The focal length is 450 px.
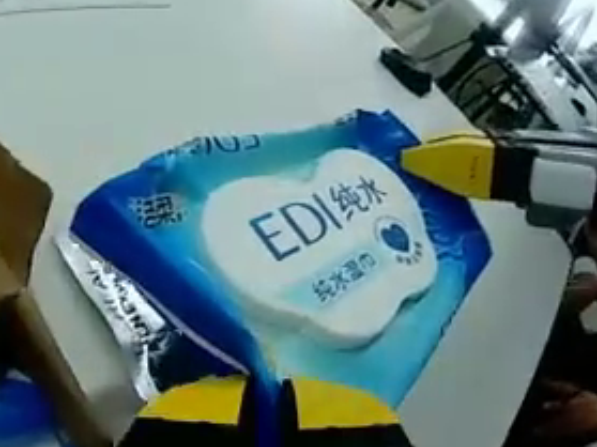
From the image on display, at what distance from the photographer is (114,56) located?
0.36m

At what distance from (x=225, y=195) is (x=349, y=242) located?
4.9cm

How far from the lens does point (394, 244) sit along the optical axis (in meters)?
0.18

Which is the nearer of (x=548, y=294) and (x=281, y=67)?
(x=281, y=67)

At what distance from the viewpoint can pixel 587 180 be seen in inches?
6.79

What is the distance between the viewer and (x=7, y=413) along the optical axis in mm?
143

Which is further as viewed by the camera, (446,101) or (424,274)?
(446,101)

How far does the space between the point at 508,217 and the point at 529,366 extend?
0.24m

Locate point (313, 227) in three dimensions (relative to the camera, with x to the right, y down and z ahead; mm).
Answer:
(5, 2, 158)

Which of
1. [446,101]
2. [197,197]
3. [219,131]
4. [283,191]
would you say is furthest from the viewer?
[446,101]

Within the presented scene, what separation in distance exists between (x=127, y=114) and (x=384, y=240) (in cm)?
24.8

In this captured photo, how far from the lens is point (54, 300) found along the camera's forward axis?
22.7 cm

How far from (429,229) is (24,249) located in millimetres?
168

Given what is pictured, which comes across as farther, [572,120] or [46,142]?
[572,120]

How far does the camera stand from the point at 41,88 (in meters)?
0.30

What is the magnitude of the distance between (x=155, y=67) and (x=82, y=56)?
0.07m

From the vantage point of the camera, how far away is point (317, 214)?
0.16m

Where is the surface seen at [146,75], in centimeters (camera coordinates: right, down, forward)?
(-13.5, -12.9, 36.8)

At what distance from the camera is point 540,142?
222 mm

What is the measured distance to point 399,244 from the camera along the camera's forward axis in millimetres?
180

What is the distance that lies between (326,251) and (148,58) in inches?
12.47

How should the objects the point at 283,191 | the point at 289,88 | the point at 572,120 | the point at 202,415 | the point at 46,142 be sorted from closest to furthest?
the point at 202,415
the point at 283,191
the point at 46,142
the point at 289,88
the point at 572,120

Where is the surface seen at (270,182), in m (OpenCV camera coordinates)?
(-0.010, -0.014, 0.160)
